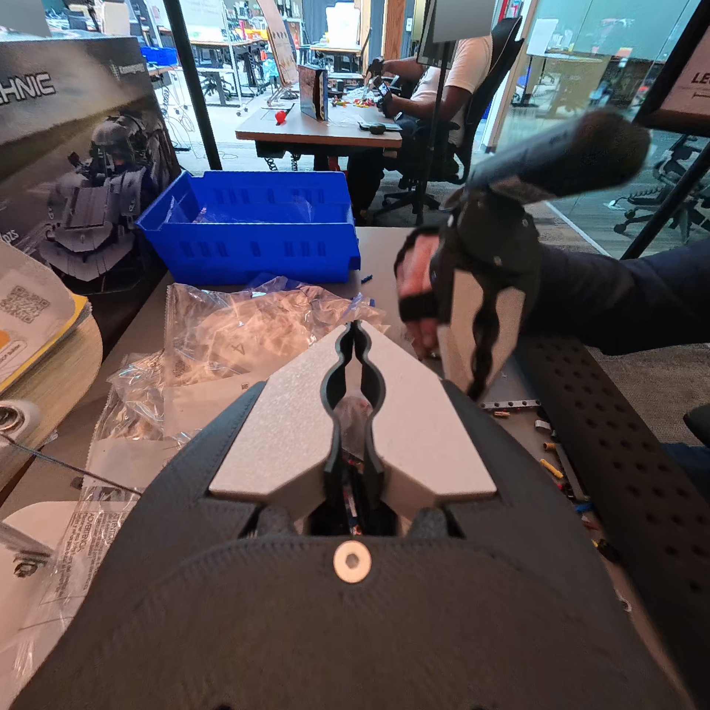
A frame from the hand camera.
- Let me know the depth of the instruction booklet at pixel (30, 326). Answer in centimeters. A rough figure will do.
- It's about 13 cm away.
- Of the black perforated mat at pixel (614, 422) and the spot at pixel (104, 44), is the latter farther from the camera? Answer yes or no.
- yes
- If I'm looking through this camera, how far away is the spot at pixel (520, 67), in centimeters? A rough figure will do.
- The depth is 324 cm.
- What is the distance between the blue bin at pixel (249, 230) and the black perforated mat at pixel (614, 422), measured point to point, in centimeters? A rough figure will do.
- Just about 47 cm.
